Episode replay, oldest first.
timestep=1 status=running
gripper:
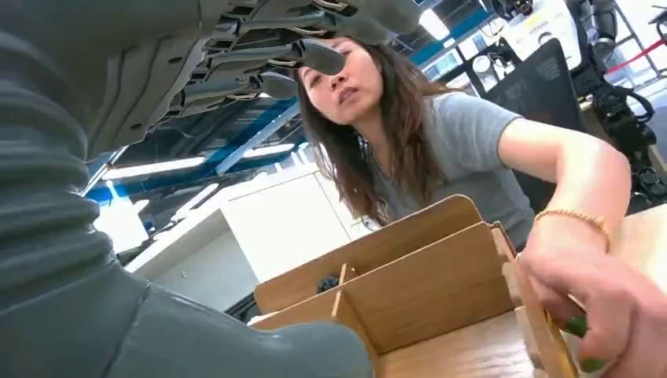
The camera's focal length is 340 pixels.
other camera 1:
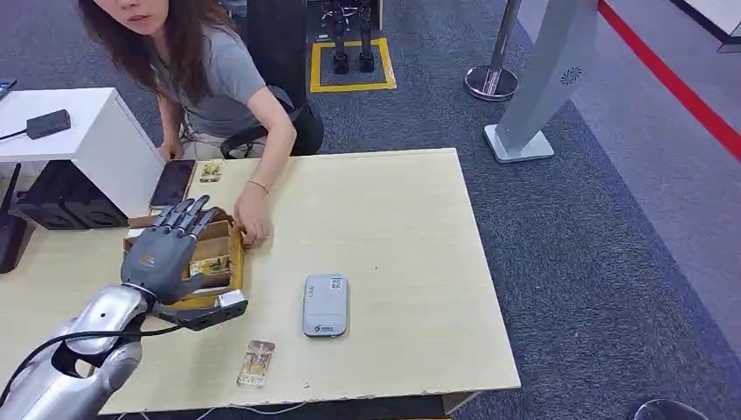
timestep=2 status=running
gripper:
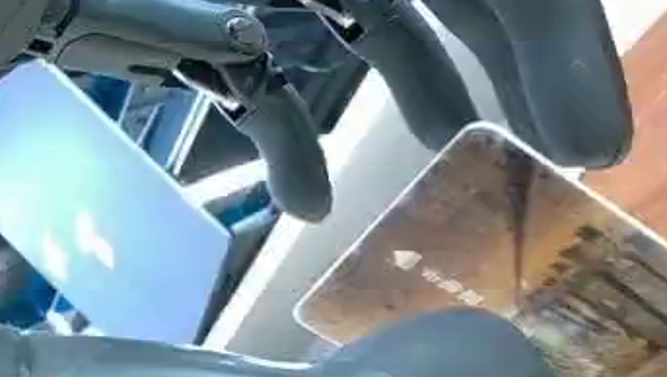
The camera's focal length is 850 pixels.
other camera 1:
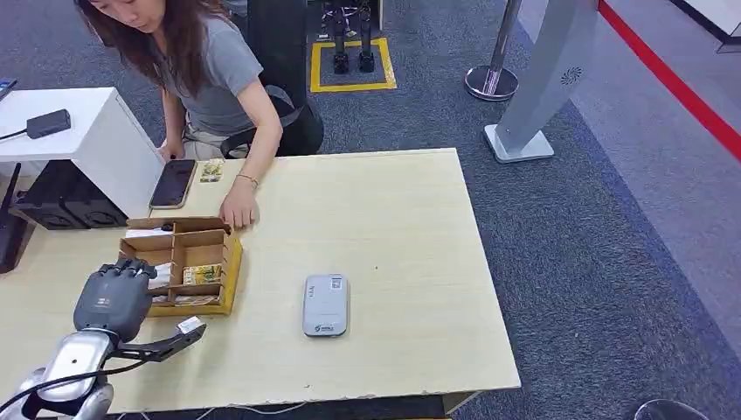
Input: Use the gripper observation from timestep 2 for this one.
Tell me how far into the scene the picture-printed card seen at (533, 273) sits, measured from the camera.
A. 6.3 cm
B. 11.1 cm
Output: B
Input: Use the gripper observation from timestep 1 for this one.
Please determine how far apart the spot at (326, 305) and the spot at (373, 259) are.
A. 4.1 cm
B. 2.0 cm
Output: A
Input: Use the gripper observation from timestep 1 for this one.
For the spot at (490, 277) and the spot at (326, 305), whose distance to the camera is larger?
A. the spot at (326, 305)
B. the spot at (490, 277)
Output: A
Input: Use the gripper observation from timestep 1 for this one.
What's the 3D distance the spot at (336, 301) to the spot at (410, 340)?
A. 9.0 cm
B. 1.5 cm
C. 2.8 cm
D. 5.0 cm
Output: D
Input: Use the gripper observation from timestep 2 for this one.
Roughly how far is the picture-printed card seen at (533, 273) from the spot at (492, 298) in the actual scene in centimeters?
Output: 0.8 cm
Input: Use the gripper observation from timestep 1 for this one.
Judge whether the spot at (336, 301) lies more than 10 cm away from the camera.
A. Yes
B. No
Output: A
